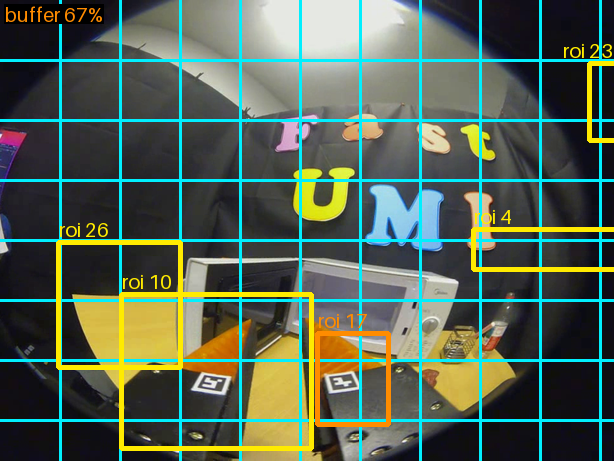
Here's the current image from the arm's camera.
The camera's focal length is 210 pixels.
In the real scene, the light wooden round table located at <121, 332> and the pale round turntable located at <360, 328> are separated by 60.5 cm, point to point.
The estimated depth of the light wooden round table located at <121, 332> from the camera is 24.8 cm.
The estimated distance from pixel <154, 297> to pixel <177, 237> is 48.7 cm.
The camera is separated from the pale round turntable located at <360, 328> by 52.5 cm.
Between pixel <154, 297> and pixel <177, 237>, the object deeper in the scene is pixel <177, 237>.
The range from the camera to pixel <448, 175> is 80.0 cm.
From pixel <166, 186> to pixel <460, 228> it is 138.4 cm.
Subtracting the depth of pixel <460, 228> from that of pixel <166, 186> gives 12.2 cm.
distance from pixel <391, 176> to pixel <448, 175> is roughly 30.2 cm
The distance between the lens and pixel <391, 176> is 90.1 cm.
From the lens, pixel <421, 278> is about 37.1 cm away.
